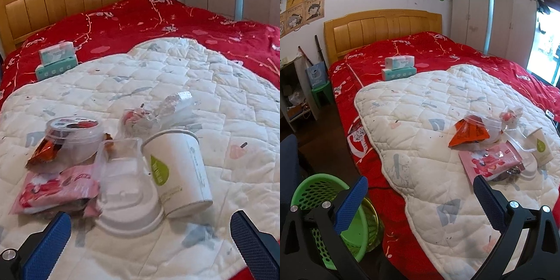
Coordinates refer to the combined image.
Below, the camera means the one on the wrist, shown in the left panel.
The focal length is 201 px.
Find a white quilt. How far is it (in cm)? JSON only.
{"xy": [231, 117], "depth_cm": 35.4}
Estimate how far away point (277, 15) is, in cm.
113.2
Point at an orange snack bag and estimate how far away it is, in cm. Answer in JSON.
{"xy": [45, 152], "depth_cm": 24.9}
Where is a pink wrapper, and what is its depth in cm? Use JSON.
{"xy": [57, 191], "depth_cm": 22.5}
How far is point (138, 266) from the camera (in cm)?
18.9
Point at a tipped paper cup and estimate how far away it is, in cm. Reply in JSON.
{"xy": [178, 173], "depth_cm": 19.8}
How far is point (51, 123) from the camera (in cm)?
27.3
